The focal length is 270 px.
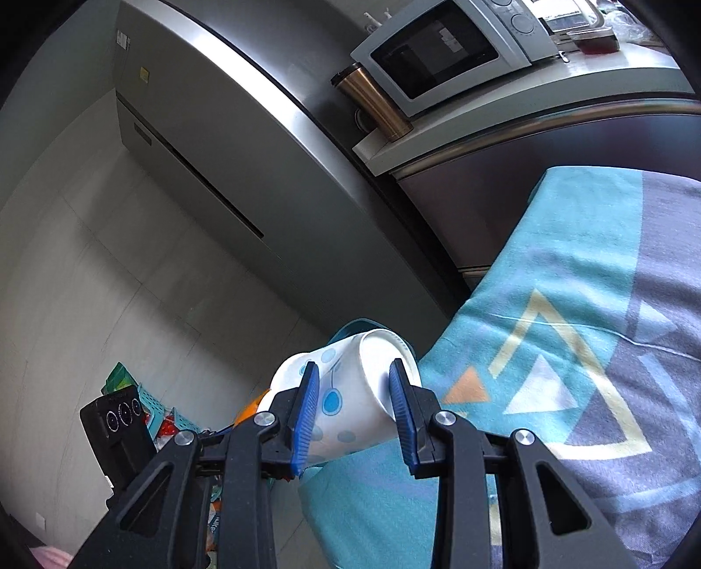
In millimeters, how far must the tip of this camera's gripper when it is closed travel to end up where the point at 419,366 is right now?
98

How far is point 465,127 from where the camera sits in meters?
0.358

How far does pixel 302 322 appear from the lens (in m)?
1.476

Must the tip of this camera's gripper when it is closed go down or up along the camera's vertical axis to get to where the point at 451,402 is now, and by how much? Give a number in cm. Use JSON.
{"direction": "down", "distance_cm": 3.2}

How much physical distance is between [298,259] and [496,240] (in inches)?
24.84

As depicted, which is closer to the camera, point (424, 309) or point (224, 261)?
point (424, 309)

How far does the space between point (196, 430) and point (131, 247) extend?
3.076 ft

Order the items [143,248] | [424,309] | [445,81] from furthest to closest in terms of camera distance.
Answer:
1. [143,248]
2. [424,309]
3. [445,81]

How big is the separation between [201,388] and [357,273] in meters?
0.987

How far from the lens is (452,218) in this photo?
1.806ft

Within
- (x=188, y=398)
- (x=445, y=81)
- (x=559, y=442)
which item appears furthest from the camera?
(x=188, y=398)

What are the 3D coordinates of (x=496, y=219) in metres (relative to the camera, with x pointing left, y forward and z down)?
(-0.300, 0.485, -0.174)

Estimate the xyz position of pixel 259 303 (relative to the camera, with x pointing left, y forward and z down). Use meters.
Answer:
(0.480, 1.337, -0.001)

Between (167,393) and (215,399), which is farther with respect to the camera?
(215,399)

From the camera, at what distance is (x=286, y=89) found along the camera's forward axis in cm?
43.8

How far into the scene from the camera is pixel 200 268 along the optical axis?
1164mm

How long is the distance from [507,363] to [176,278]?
4.410ft

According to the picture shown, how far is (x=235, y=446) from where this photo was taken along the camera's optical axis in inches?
2.50

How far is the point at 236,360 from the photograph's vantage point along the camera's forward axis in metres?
1.258

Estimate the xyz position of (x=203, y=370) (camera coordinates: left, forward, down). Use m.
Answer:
(0.734, 1.158, 0.333)

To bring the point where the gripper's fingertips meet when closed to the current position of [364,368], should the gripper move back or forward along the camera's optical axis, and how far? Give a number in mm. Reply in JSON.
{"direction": "back", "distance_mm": 23}

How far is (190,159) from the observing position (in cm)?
68.4

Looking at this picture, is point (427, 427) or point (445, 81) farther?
point (445, 81)

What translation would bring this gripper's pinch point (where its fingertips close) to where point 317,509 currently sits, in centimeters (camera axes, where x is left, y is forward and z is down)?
(2.9, 4.2, 13.3)

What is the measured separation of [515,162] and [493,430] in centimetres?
44.0

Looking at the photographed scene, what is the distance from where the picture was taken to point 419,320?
825 millimetres

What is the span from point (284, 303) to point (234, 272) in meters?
0.315
